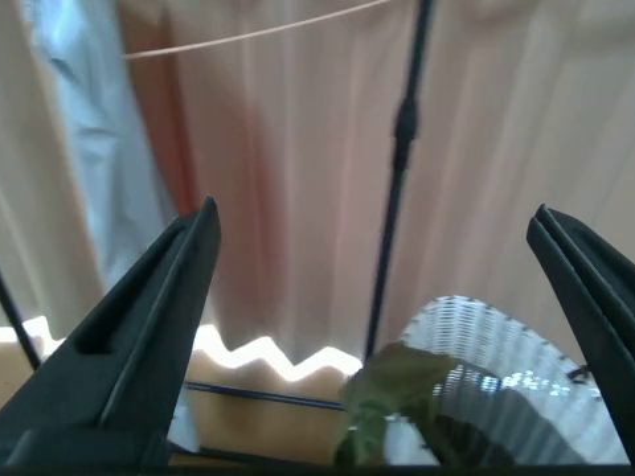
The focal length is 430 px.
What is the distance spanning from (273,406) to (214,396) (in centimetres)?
14.9

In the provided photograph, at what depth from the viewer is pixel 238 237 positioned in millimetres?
991

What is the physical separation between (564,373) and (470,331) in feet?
0.627

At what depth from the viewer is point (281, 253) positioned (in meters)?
1.015

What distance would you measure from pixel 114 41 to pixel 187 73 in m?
0.307

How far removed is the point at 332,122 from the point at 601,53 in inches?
18.86

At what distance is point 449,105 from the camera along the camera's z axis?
2.536 feet

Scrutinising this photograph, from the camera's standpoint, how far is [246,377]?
44.91 inches

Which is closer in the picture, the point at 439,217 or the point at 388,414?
the point at 388,414

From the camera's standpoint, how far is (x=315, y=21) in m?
0.694

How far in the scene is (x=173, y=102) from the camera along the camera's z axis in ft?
2.612

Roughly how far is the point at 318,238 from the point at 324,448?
0.497 m

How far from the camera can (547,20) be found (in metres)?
0.682

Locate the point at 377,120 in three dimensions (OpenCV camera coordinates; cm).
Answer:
(11.2, -21.8, 80.0)

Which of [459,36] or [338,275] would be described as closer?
[459,36]

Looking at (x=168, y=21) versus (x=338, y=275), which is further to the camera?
(x=338, y=275)

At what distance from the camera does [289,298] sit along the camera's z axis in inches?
43.87

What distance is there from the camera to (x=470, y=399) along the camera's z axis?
88.4cm

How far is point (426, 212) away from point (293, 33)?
44.9cm

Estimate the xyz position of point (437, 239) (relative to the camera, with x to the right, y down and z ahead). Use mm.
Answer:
(273, 4, 973)

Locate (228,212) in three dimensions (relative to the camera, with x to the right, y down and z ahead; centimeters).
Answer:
(-19.2, -5.6, 94.8)
